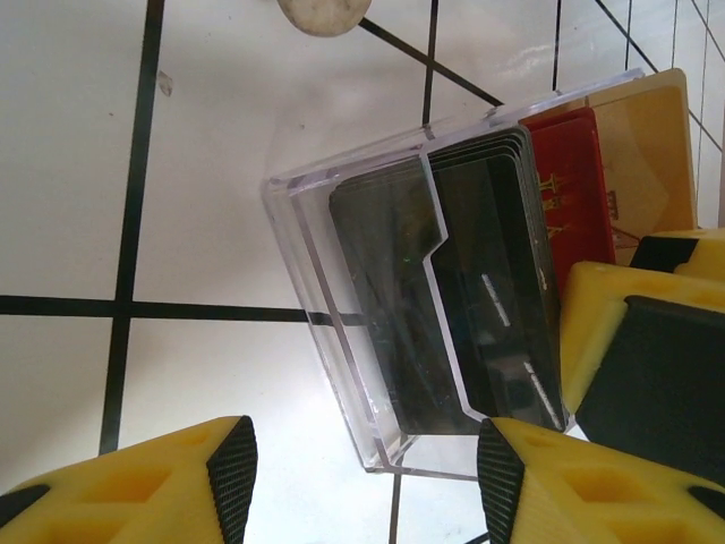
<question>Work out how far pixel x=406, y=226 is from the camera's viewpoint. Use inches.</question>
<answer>Roughly 5.1 in.</answer>
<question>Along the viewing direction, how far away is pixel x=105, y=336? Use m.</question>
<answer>Roughly 0.103 m.</answer>
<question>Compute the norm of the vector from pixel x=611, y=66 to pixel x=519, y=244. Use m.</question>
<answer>Roughly 0.248 m.</answer>
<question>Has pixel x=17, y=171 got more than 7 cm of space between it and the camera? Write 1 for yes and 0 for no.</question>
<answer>1</answer>
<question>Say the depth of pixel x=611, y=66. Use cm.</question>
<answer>Roughly 29.0 cm.</answer>
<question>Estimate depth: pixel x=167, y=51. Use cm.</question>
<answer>Roughly 11.0 cm.</answer>
